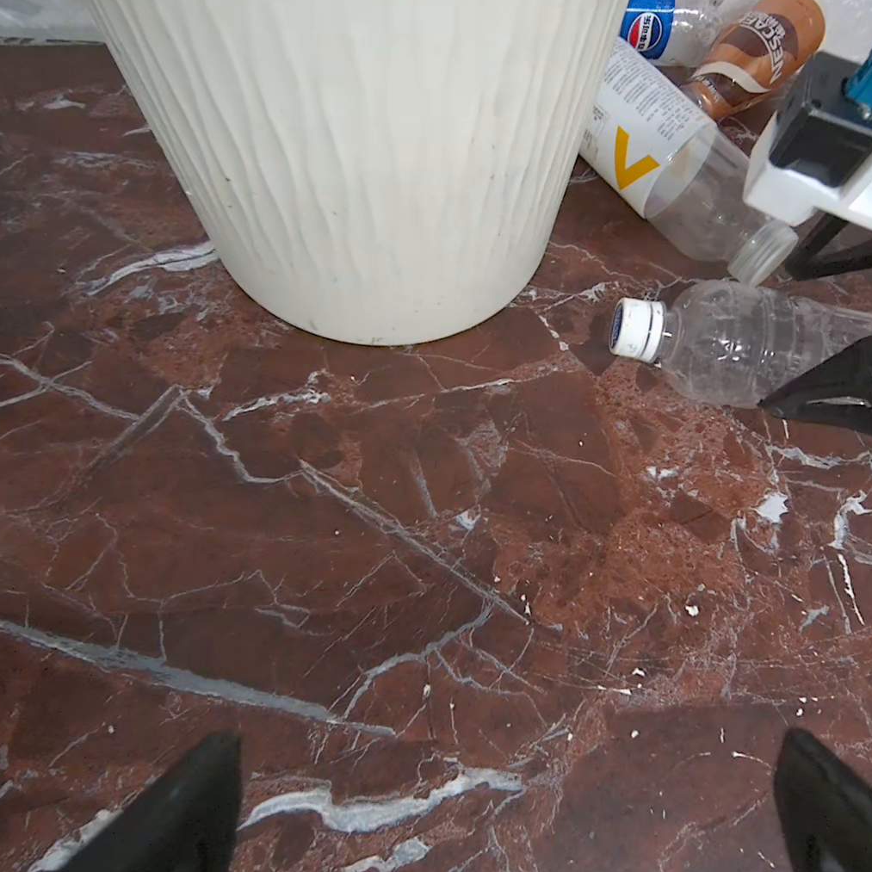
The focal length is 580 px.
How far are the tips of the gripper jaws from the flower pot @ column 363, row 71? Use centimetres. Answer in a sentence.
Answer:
The gap from the gripper tips to the flower pot @ column 363, row 71 is around 19.3 centimetres.
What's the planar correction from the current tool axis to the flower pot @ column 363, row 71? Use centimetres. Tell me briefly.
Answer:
Move the gripper 4.4 centimetres left and 10.3 centimetres up.
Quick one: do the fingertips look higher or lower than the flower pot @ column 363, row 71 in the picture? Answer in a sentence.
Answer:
In the picture, the fingertips appear lower than the flower pot @ column 363, row 71.
